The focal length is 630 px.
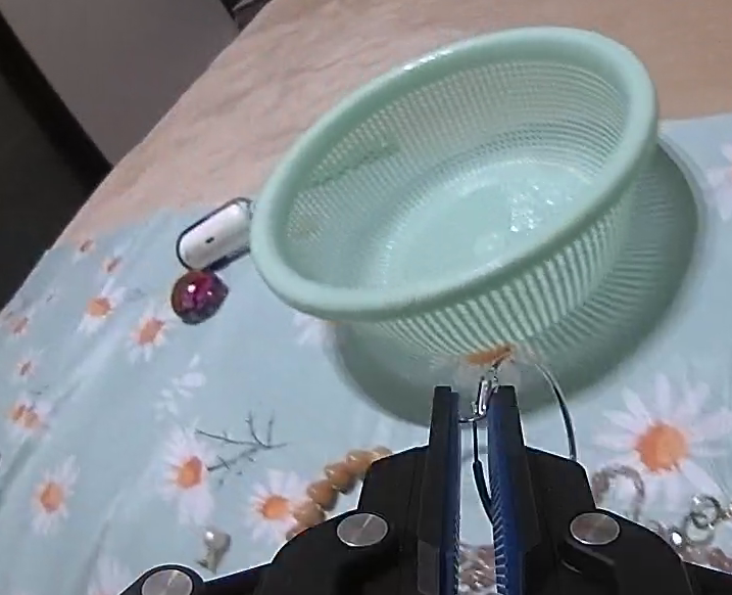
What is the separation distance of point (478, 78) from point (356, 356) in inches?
7.13

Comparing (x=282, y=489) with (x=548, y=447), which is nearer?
(x=548, y=447)

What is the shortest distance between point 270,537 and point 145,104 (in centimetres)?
210.4

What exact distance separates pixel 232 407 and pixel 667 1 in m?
0.447

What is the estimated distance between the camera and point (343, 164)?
376mm

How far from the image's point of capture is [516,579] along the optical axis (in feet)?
0.222

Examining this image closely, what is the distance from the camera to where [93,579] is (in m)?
0.329

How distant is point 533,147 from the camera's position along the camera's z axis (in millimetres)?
372

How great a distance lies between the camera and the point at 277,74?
80.8 centimetres

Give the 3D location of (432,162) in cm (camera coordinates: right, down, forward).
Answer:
(4.2, -8.7, 39.8)

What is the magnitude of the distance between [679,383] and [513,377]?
7.6 cm

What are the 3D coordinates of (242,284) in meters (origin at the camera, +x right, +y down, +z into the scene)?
(-0.088, -0.008, 0.443)

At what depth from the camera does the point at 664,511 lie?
20.2cm

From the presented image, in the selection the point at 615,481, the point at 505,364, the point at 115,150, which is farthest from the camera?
the point at 115,150

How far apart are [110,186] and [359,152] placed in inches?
24.49

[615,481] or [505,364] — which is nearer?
[615,481]

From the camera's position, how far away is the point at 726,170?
0.905 feet

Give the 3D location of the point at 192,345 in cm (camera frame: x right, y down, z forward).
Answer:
(-12.7, 3.5, 44.7)

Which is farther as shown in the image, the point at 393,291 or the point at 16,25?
the point at 16,25

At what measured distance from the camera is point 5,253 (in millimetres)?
1717

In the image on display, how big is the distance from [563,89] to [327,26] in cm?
61.7

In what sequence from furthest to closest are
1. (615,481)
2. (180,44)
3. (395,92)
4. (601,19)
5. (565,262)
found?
1. (180,44)
2. (601,19)
3. (395,92)
4. (565,262)
5. (615,481)

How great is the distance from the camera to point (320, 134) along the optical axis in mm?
366
